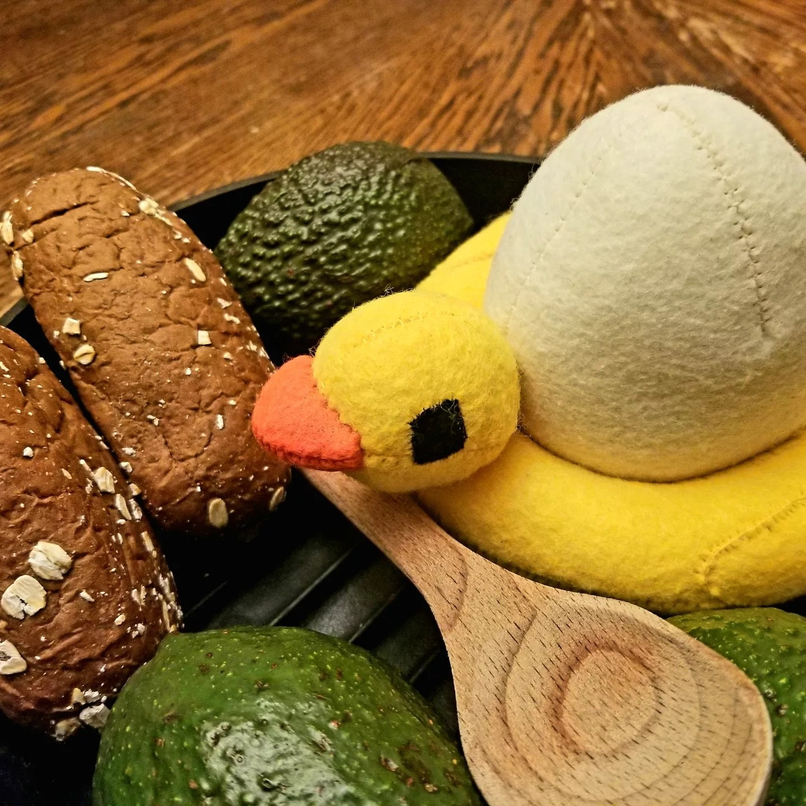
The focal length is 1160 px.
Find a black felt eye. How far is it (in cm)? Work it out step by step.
Location: (437, 432)
Opposite edges: (415, 463), (458, 401)
Apparent span = √((458 - 415)² + (463 - 401)²) = 75 px
Actual span ≈ 1.8 cm
Depth = focal length × actual span / apparent span = 1160 × 1.8 / 75 = 27.8 cm
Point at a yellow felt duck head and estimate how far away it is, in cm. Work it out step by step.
Location: (397, 395)
Opposite edges: (254, 424), (516, 371)
Apparent span = √((516 - 254)² + (424 - 371)²) = 267 px
Actual span ≈ 6.3 cm
Depth = focal length × actual span / apparent span = 1160 × 6.3 / 267 = 27.4 cm
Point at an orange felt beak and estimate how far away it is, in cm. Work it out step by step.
Location: (303, 421)
Opposite edges: (267, 380), (343, 469)
Apparent span = √((343 - 267)² + (469 - 380)²) = 117 px
Actual span ≈ 2.8 cm
Depth = focal length × actual span / apparent span = 1160 × 2.8 / 117 = 27.8 cm
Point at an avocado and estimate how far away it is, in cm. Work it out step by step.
Location: (338, 238)
Opposite edges: (242, 294), (445, 178)
Apparent span = √((445 - 242)² + (294 - 178)²) = 234 px
Actual span ≈ 7.4 cm
Depth = focal length × actual span / apparent span = 1160 × 7.4 / 234 = 36.7 cm
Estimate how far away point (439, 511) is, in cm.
32.1
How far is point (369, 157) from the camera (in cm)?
37.6
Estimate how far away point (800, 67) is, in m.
0.463
